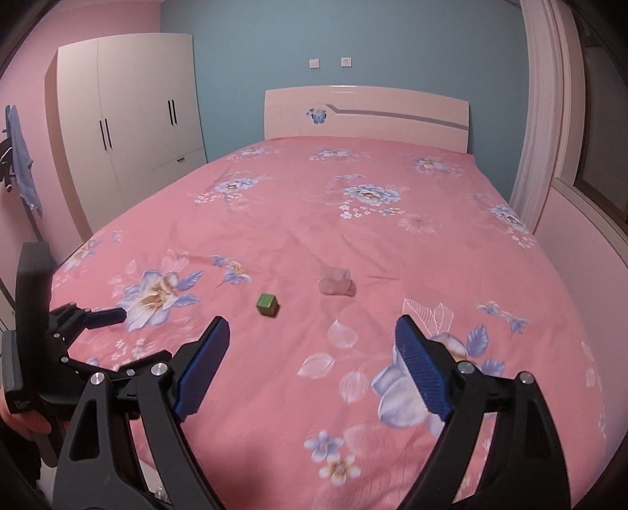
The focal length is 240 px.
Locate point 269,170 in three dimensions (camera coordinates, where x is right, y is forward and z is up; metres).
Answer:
(-0.221, 1.192, 0.450)

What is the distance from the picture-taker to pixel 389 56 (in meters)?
1.360

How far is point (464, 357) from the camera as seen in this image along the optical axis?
0.320 metres

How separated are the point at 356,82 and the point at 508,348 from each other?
2.061 metres

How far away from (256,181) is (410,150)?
112.2 cm

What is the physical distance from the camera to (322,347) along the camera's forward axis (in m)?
0.372

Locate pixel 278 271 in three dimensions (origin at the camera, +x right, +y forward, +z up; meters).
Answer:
(-0.073, 0.535, -0.032)

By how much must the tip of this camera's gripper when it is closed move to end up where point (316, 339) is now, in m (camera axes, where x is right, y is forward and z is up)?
(0.008, 0.259, -0.102)

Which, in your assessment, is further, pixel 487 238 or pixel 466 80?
pixel 466 80

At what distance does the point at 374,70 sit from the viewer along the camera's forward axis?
1.480 m

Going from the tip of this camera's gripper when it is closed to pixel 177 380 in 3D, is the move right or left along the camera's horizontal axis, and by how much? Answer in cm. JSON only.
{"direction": "left", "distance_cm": 4.8}

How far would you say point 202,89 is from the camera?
1975mm

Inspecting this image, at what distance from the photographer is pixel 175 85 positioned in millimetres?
1697

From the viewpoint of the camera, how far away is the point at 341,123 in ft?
5.857

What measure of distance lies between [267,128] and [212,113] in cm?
76.9

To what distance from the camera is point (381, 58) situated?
1395 millimetres

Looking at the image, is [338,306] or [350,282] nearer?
[338,306]

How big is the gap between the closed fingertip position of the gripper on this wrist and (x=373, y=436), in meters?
0.244

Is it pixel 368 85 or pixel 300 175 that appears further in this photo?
pixel 368 85

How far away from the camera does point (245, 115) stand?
204.3 centimetres

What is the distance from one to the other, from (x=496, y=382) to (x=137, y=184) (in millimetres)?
2432

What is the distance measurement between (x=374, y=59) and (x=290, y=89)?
2.563 ft

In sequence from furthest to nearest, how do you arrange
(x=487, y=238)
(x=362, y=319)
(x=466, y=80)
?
1. (x=466, y=80)
2. (x=487, y=238)
3. (x=362, y=319)

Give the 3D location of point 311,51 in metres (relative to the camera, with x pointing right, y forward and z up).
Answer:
(0.001, 1.513, 1.775)

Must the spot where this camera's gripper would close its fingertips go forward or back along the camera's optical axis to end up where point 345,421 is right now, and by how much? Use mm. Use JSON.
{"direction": "forward", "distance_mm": 137}

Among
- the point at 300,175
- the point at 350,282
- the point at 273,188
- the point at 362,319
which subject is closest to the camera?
the point at 362,319

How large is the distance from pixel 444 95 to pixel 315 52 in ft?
3.729
